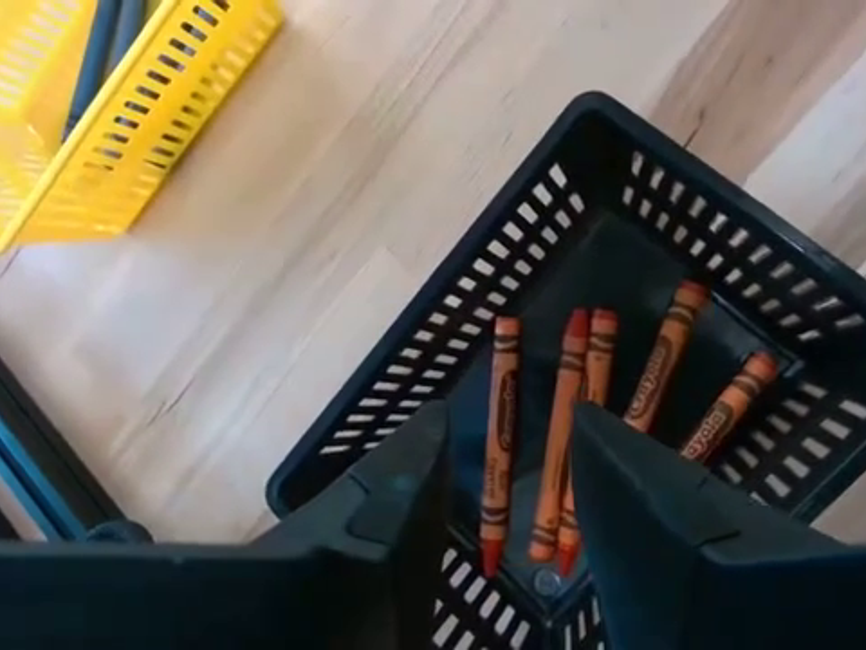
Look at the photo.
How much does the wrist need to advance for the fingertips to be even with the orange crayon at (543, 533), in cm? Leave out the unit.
6.7
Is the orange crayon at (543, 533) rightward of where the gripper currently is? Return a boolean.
True
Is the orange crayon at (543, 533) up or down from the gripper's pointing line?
down
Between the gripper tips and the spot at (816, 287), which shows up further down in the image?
The gripper tips
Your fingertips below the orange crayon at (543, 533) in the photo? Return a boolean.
False
